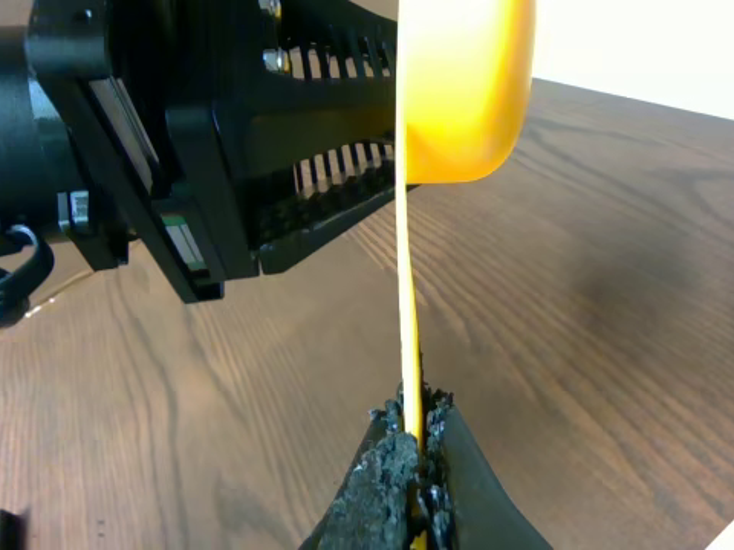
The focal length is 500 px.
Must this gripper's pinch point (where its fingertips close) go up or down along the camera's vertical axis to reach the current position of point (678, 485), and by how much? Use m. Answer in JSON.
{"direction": "down", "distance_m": 0.084}

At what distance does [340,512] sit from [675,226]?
419mm

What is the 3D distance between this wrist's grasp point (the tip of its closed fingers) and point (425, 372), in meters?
0.30

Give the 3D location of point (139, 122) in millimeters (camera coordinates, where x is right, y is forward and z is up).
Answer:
(-45, 101, 30)

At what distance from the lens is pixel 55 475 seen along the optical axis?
1.547 ft

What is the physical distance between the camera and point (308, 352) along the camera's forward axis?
45.6cm

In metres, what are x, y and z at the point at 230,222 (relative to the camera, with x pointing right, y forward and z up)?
(-0.033, 0.125, 0.013)

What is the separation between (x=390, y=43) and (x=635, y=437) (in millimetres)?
275

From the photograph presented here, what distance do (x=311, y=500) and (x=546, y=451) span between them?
0.17 meters

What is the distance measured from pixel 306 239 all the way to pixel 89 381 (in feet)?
1.68

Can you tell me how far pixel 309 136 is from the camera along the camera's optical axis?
115 millimetres

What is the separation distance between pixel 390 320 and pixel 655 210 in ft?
0.82

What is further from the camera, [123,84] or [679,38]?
[679,38]

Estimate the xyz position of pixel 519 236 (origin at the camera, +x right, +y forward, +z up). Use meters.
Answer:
(0.142, 0.454, 0.036)

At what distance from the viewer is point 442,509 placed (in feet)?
0.21

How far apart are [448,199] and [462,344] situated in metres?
0.20

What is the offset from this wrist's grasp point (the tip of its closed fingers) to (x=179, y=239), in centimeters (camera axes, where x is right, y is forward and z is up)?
(-5.4, 3.4, 4.3)

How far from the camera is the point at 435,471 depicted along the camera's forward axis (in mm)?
72

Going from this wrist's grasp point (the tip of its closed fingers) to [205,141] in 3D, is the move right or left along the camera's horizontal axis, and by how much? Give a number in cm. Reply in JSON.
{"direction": "left", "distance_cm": 4.0}

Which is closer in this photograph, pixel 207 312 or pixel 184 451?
pixel 184 451

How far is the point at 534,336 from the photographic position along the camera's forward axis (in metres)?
0.37

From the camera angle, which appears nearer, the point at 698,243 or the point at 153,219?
the point at 153,219

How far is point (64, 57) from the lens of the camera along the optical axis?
0.281 ft

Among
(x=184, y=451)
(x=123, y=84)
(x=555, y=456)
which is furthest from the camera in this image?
(x=184, y=451)

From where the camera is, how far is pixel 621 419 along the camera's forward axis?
11.91 inches

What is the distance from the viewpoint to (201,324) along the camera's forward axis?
547mm

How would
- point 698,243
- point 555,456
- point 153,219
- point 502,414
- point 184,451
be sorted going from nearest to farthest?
point 153,219
point 555,456
point 502,414
point 698,243
point 184,451
